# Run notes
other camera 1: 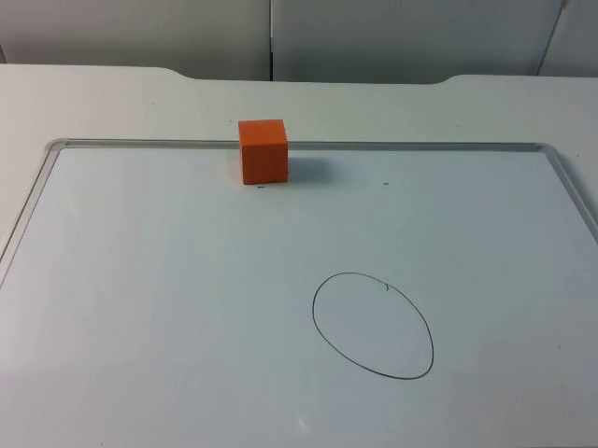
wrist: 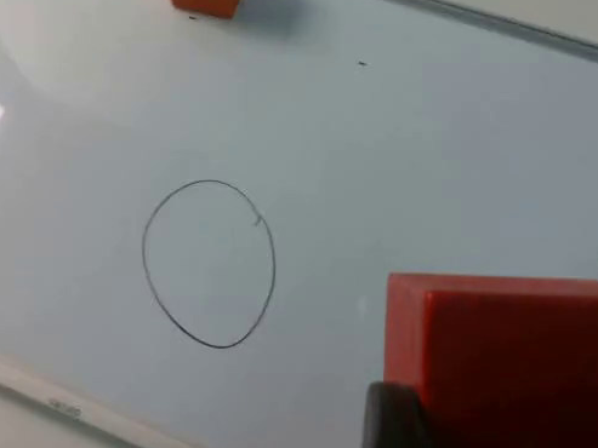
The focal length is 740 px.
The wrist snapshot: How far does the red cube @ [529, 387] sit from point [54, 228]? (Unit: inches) 17.7 inches
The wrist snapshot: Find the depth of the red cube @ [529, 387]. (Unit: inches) 4.2 inches
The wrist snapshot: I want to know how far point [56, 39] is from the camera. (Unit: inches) 22.6 inches
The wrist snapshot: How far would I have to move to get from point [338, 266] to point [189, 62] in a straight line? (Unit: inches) 7.9 inches
